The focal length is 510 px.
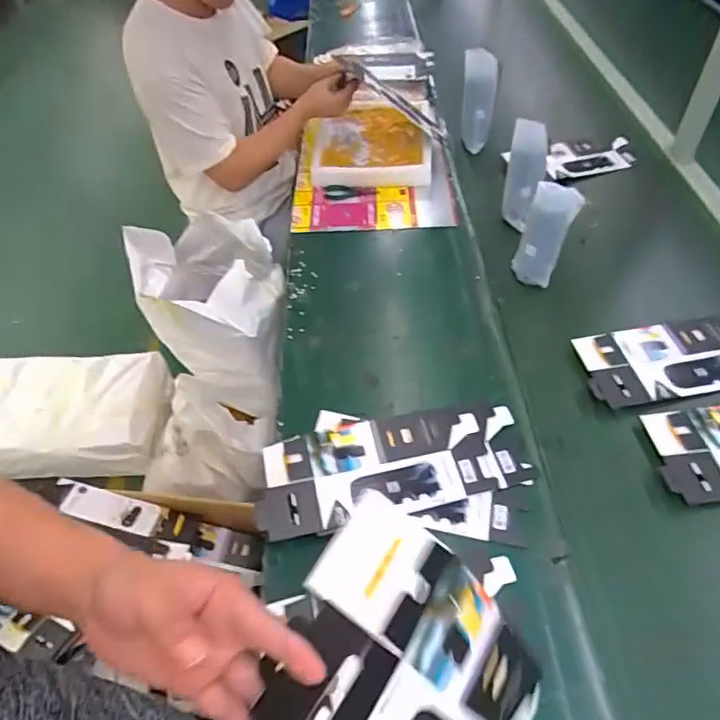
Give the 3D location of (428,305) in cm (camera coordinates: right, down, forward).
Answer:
(12.9, -10.1, 95.6)

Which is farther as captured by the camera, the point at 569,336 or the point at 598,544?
the point at 569,336

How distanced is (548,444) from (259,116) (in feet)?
3.731

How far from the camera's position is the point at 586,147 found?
1.301m

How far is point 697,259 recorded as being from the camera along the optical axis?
1.561 metres

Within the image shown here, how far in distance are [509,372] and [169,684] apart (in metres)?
0.679

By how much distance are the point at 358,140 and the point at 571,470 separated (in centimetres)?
95.8

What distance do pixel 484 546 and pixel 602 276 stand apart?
4.399 ft

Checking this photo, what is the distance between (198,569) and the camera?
326 millimetres

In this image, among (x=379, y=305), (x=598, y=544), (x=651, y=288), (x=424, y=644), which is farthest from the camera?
(x=651, y=288)

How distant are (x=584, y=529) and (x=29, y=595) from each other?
26.70 inches

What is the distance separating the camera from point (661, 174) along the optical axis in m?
1.505

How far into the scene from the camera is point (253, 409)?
1329 mm

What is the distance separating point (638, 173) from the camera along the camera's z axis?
1531 mm

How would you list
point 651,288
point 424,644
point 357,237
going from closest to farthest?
point 424,644
point 357,237
point 651,288

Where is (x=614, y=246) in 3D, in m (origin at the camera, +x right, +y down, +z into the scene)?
(0.833, -0.370, 1.670)

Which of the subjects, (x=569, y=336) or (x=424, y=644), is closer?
(x=424, y=644)

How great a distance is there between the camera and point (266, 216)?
57.03 inches

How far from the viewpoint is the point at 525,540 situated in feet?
2.248

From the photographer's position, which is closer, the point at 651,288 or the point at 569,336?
the point at 569,336

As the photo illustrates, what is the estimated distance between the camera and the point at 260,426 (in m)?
1.326

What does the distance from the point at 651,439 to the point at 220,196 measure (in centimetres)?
109.7

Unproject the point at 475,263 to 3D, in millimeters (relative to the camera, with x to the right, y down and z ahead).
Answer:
(229, -192, 1012)
